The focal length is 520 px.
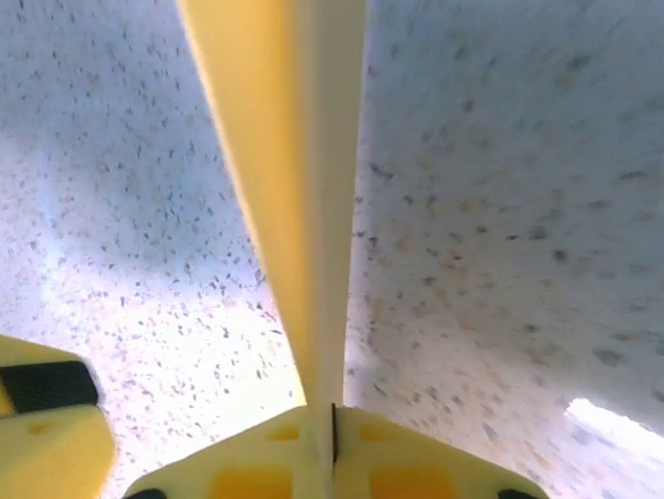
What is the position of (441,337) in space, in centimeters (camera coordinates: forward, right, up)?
(12.0, 2.5, -2.0)

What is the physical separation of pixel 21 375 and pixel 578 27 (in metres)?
0.144

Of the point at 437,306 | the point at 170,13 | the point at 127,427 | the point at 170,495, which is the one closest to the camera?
the point at 170,495

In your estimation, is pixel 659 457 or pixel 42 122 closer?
pixel 659 457

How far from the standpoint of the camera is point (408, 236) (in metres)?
0.119

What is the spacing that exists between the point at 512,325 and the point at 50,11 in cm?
19.4

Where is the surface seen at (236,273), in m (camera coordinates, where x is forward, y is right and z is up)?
(0.157, -0.029, -0.007)

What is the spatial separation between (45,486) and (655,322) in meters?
0.117

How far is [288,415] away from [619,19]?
0.283 ft

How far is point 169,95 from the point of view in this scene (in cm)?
15.8

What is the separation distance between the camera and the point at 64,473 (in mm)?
102

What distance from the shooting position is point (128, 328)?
202 mm

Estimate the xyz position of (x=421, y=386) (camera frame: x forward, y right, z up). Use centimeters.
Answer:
(12.6, 2.2, -3.3)

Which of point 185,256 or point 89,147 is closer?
point 185,256

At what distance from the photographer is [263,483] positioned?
2.77 inches

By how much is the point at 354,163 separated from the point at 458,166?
0.080 ft

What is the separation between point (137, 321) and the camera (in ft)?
0.648

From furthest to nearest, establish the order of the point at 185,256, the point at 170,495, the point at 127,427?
the point at 127,427 > the point at 185,256 > the point at 170,495

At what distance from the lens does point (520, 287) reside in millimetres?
106

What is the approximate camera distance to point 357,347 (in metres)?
0.135

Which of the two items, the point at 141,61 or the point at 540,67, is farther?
the point at 141,61

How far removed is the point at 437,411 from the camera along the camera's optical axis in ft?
0.410

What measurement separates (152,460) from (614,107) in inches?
8.18
